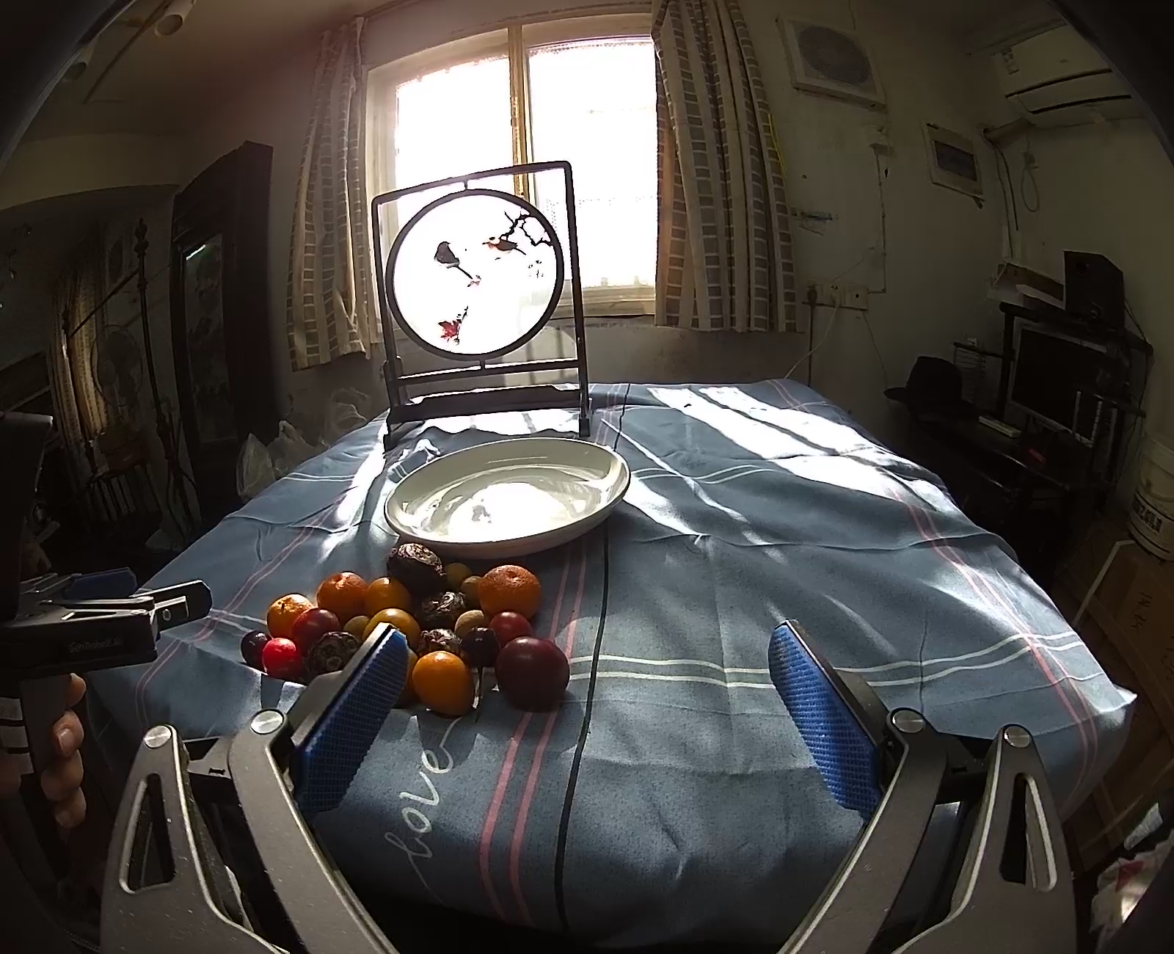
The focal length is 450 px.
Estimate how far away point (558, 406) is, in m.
0.764
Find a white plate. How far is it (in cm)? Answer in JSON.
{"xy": [527, 494], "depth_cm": 49.1}
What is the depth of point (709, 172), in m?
0.976
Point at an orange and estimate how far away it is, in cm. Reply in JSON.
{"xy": [442, 680], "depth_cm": 22.7}
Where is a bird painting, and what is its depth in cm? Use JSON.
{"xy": [446, 256], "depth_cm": 65.1}
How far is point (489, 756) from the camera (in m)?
0.198
